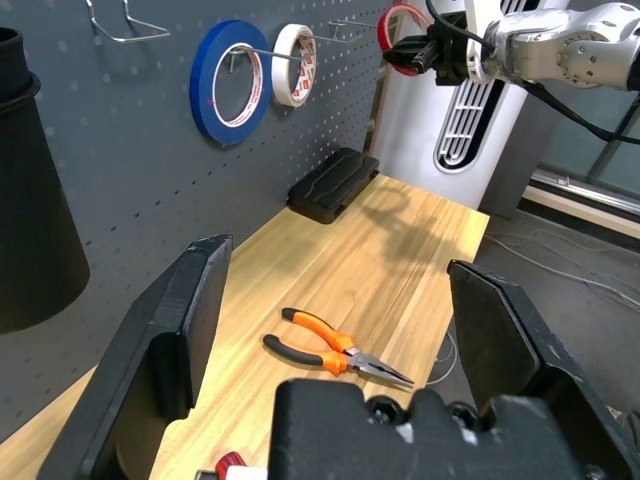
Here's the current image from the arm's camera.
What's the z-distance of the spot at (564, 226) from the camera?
1.72 metres

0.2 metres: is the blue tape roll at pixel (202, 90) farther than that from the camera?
yep

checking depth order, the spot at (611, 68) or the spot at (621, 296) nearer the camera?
the spot at (611, 68)

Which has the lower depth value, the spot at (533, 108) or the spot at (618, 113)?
the spot at (533, 108)

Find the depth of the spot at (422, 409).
0.06 metres

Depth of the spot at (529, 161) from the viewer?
1.50 metres

